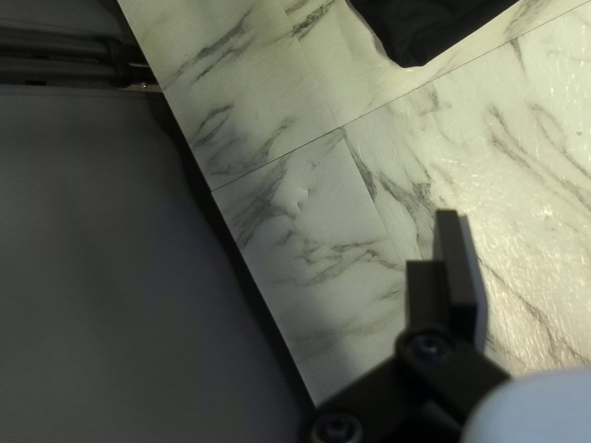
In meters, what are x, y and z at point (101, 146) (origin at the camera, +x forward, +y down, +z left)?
(0.571, -0.067, 0.172)

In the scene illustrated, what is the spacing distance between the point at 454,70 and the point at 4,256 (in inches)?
15.01

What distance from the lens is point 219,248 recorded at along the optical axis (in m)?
0.642

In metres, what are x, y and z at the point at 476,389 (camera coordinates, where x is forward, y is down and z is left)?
(0.093, 0.027, -0.029)

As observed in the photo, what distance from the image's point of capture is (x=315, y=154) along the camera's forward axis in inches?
22.99

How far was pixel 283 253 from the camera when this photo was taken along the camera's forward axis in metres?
0.615

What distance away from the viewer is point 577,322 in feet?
1.682

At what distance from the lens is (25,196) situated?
1.571 feet

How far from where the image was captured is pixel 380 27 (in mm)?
525

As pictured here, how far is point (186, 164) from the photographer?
644 millimetres

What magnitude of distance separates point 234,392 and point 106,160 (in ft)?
0.792

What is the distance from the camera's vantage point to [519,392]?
0.246 feet

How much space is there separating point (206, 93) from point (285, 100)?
8.5 centimetres

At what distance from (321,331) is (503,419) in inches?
21.58

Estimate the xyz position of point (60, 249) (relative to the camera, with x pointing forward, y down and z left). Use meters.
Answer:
(0.482, 0.022, 0.175)

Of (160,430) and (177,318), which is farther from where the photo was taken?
(177,318)

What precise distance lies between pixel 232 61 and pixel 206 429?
34.2 cm

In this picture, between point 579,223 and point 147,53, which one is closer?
point 579,223

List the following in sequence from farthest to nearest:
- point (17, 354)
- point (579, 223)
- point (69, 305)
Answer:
point (579, 223)
point (69, 305)
point (17, 354)

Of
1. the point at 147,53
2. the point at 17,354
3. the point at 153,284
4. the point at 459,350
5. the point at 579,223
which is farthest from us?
the point at 147,53

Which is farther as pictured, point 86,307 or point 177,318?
point 177,318

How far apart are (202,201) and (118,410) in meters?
0.248

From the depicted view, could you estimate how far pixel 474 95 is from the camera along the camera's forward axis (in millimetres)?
517
